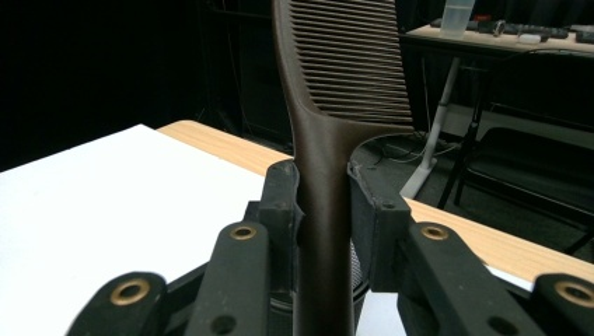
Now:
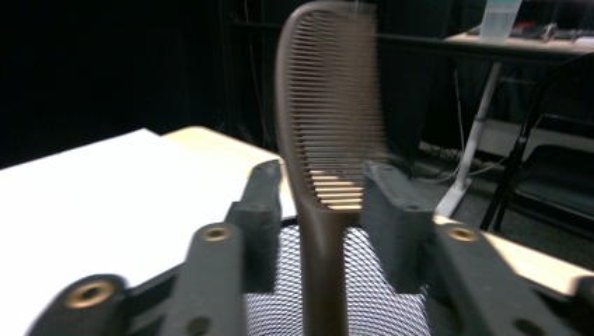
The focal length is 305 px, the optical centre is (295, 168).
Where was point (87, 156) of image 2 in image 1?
[95, 150]
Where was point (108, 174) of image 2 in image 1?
[119, 166]
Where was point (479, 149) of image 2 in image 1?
[443, 131]
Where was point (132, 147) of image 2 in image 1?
[134, 142]
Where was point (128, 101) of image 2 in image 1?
[107, 90]
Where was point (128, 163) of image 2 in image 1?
[133, 156]
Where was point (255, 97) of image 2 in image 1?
[234, 83]
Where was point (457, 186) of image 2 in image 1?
[424, 166]
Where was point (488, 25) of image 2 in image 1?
[447, 20]
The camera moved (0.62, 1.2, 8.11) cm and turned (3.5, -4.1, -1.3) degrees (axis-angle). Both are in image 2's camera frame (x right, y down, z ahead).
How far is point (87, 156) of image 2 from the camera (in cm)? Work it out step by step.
In image 1: (95, 150)
Lens distortion: small
Without the rotation = (95, 150) rotated by (-3.5, 4.1, 1.3) degrees = (125, 165)
Parallax in x = 125 - 87 = 38 px
Pixels from centre = 125 - 295 = -170 px
Depth = (focal length · move right - pixels from centre · move ahead) / parallax = (305 · 0.62 - (-170) · 8.11) / 38 = (189.1 - (-1378.7)) / 38 = 1567.8 / 38 = 41.3 cm
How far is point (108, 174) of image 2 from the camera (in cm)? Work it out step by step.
In image 1: (119, 166)
Lens distortion: small
Without the rotation = (119, 166) rotated by (-3.5, 4.1, 1.3) degrees = (147, 181)
Parallax in x = 147 - 108 = 39 px
Pixels from centre = 147 - 295 = -148 px
Depth = (focal length · move right - pixels from centre · move ahead) / parallax = (305 · 0.62 - (-148) · 8.11) / 39 = (189.1 - (-1200.28)) / 39 = 1389.38 / 39 = 35.6 cm
